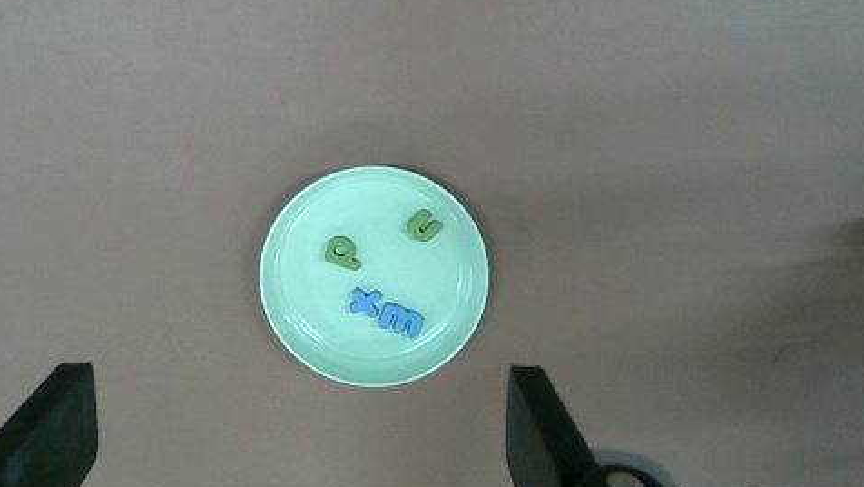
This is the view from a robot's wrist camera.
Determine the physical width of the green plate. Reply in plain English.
0.199 m, roughly.
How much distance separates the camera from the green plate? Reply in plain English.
Its depth is about 0.634 m.
